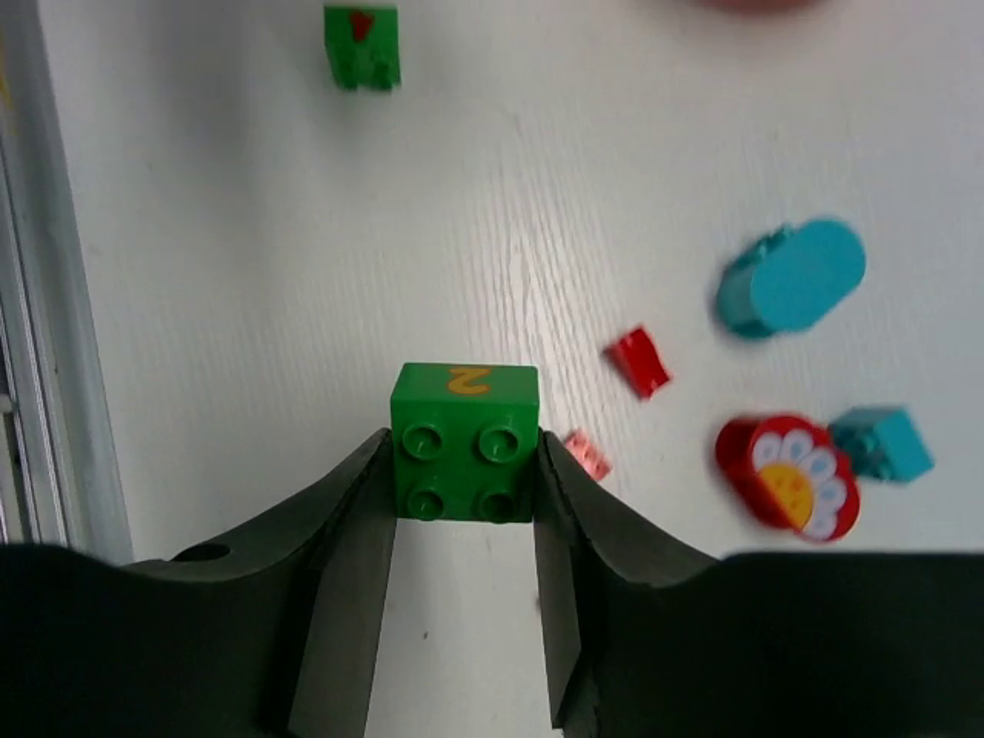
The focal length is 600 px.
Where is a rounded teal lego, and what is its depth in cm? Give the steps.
Pixel: (801, 269)
Opposite edges: (758, 241), (822, 316)
Size in the image = sqrt((822 - 758)^2 + (316 - 241)^2) = 99 px
True size ≈ 4.5 cm
Depth = focal length * true size / size in the image = 600 * 4.5 / 99 = 27.3 cm
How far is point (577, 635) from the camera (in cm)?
7.4
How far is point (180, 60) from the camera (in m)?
0.279
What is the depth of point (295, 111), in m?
0.283
